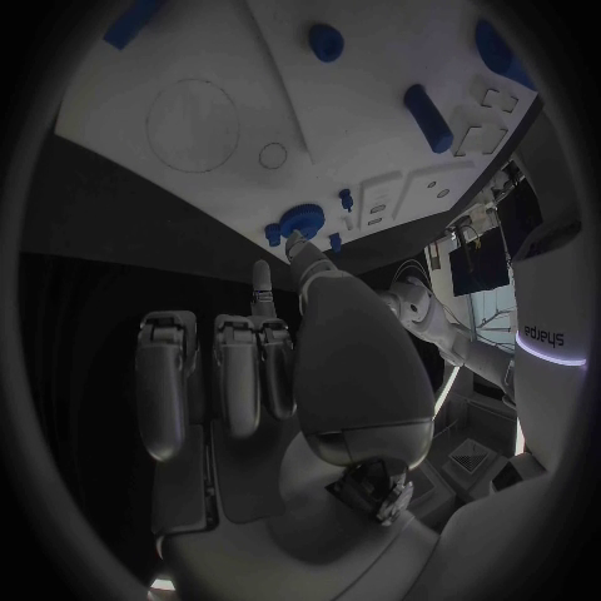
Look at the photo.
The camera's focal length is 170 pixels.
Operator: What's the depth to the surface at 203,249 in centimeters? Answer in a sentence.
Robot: The distance between the camera and the surface at 203,249 comes out to 22.0 cm.
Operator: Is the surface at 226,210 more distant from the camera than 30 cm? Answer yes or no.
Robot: no
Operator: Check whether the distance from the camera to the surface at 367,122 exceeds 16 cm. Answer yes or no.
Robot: no
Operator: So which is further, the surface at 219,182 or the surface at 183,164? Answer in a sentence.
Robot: Between the surface at 219,182 and the surface at 183,164, the greater distance from the camera belongs to the surface at 219,182.
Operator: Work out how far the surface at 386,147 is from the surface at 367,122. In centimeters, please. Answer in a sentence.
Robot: The 3D distance between the surface at 386,147 and the surface at 367,122 comes to 5.4 cm.
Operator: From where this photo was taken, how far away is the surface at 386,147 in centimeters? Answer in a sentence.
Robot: The surface at 386,147 is at a depth of 12.1 cm.
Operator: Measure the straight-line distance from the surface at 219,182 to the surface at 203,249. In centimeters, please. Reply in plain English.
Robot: Straight-line distance, the surface at 219,182 to the surface at 203,249: 12.2 cm.
